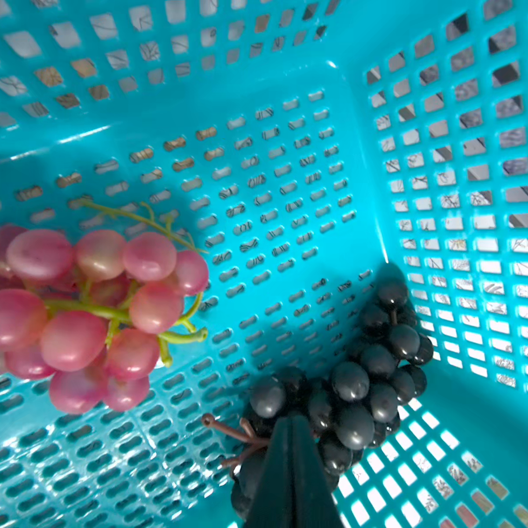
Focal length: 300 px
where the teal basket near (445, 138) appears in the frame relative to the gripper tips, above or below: Above.
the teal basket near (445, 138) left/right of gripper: Right.
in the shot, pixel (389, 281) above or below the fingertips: Above.
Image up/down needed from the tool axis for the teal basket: Up.
